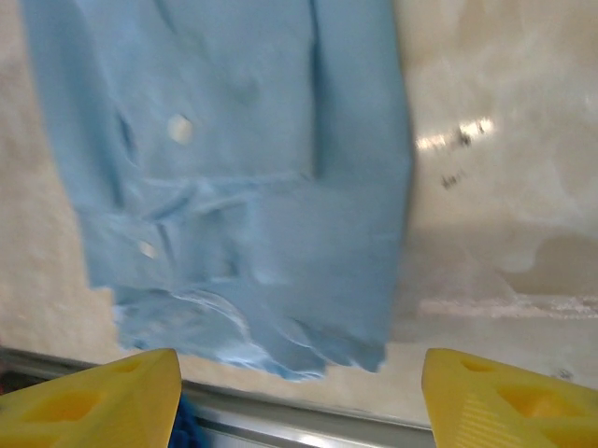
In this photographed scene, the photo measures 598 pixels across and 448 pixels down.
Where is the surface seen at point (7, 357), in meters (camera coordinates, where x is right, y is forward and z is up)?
(-0.356, 0.445, -0.158)

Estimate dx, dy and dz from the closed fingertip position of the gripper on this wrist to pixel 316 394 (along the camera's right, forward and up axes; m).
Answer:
(0.009, 0.113, -0.058)

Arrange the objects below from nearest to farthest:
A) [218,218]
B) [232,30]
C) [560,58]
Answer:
[560,58] → [232,30] → [218,218]

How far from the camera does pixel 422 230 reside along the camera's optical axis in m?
0.155

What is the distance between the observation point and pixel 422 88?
0.143 metres

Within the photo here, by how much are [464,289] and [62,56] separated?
0.842ft

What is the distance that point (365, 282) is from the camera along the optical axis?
0.155 m

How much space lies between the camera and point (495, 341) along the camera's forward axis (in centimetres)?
15.0

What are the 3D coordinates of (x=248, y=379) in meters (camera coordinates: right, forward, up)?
(-0.032, 0.233, -0.096)

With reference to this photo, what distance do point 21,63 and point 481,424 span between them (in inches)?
14.82

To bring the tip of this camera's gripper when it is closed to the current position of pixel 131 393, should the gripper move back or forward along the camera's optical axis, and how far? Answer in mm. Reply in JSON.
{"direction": "back", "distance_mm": 25}

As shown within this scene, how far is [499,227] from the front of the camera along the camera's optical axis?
5.52 inches

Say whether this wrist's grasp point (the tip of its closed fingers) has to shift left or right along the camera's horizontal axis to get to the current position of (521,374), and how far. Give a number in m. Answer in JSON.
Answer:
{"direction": "right", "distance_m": 0.045}

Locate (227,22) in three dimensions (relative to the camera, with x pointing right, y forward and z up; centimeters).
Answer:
(-2.9, 14.8, 8.3)

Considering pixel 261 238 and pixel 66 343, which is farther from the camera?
pixel 66 343

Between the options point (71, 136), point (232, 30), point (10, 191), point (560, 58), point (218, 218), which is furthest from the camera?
point (10, 191)

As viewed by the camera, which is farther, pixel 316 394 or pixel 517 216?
pixel 316 394

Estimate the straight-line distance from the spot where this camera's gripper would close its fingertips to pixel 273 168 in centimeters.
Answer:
8.2

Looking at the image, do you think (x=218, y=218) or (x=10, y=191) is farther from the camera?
(x=10, y=191)

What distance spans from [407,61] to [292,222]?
3.13 inches

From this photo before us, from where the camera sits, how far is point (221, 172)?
0.520ft

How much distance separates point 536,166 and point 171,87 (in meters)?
0.157

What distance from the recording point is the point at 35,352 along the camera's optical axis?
0.403 m

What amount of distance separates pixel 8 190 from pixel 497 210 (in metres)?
0.414

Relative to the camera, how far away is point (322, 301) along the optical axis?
0.158 metres

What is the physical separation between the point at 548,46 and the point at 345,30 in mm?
71

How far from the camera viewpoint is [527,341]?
0.472ft
